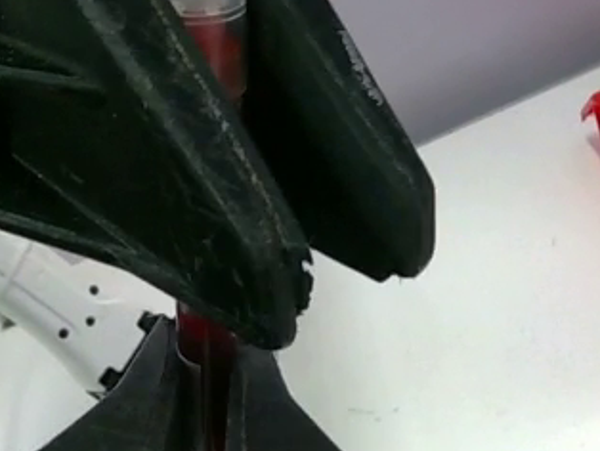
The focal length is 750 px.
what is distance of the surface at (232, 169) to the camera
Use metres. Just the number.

0.078

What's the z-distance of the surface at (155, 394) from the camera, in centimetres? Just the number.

10.1

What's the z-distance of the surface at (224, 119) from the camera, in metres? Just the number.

0.080

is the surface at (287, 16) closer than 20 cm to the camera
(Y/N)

Y

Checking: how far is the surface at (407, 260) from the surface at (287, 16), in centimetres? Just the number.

3.2

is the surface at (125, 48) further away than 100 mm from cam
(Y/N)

N

